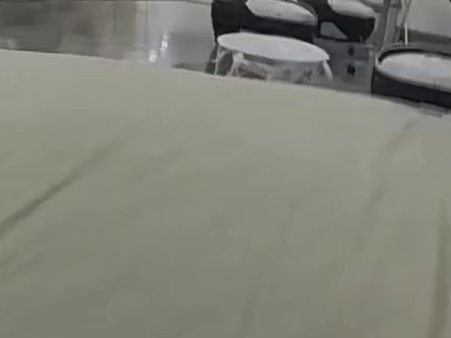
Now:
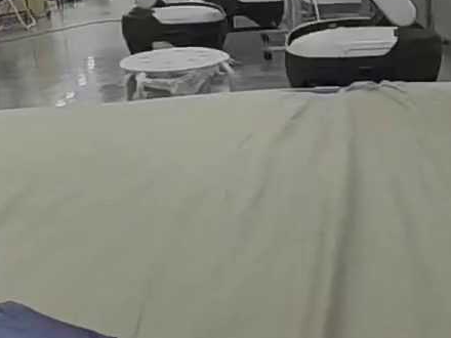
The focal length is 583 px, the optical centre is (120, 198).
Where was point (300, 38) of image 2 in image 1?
[392, 58]
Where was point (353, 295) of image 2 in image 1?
out of view
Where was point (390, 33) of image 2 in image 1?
out of view
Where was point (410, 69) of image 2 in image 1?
out of view
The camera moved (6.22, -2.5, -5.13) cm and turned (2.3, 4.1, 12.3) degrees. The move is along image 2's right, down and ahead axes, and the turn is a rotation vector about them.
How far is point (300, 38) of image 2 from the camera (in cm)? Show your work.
In image 1: (392, 58)
Lens distortion: too large to triangulate
Depth by eye ≈ 253.1 cm
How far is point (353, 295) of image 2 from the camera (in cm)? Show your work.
In image 1: out of view, so can't triangulate
Depth by eye ≈ 43.1 cm
